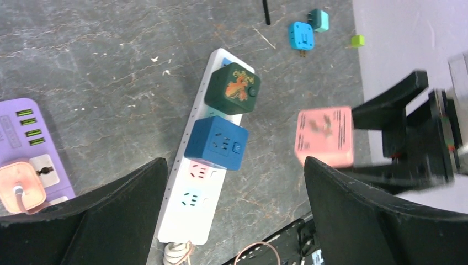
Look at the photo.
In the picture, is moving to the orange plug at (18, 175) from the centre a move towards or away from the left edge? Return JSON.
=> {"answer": "towards"}
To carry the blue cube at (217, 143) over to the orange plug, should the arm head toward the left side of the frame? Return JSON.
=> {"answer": "yes"}
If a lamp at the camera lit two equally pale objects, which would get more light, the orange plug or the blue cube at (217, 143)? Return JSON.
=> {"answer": "the orange plug"}
